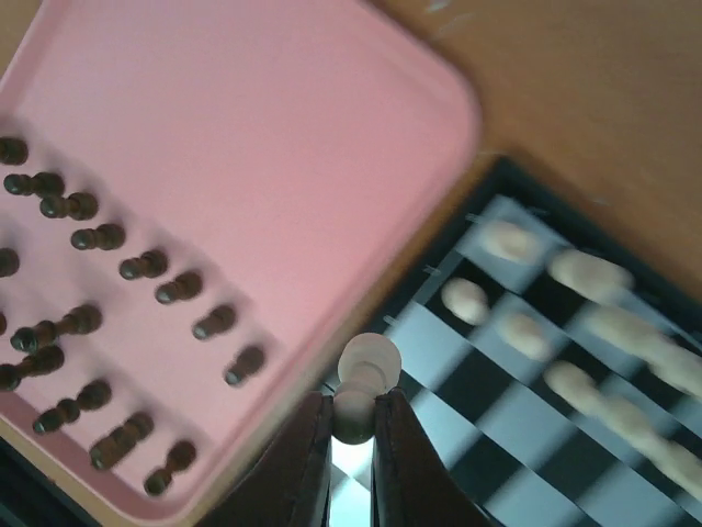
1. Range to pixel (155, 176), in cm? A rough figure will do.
23 cm
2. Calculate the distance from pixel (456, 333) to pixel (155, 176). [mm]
180 mm
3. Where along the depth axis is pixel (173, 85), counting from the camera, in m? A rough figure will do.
0.23 m
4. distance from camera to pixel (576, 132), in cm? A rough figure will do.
20 cm
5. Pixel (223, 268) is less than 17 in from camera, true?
yep
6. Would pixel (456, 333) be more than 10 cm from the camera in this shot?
yep
